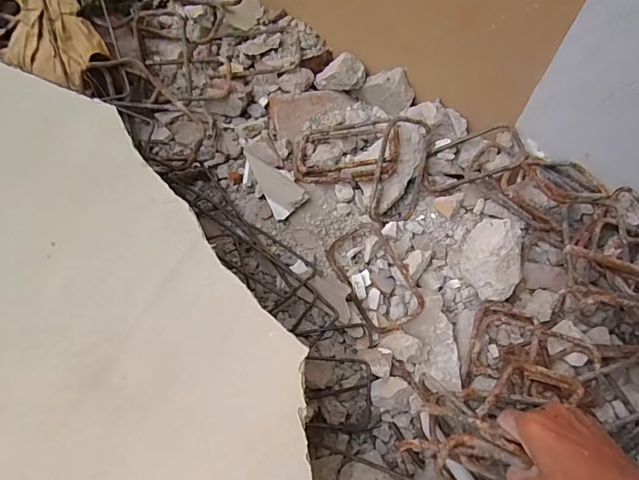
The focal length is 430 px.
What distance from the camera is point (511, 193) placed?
598 millimetres

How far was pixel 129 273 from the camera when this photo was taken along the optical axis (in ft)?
1.38

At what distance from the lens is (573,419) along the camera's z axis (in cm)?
34.8

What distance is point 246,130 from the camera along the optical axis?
67.7 centimetres

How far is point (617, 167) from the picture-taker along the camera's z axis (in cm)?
61.0

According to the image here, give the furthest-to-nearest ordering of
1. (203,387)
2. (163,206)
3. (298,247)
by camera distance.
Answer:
(298,247), (163,206), (203,387)

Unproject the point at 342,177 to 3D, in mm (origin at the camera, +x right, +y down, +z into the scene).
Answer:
(35, -93, 647)

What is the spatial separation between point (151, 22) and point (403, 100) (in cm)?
43.6

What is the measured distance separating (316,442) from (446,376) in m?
0.17

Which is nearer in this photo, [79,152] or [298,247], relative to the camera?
[79,152]

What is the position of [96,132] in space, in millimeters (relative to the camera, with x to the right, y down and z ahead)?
(-234, -113, 472)

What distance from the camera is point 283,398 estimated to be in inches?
14.23

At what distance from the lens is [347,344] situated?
57.0cm

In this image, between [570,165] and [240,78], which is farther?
[240,78]

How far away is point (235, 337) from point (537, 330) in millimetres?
374

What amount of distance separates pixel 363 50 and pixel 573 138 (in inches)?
16.08

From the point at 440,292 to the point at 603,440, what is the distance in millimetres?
277

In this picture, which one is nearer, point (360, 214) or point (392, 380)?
point (392, 380)

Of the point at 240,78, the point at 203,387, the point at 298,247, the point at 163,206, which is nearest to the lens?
the point at 203,387

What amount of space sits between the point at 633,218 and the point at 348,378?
0.47m

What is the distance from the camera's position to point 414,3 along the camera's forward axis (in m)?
0.73

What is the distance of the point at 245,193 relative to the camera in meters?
0.65

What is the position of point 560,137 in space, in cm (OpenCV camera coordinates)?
(35.6, -15.1, 61.9)
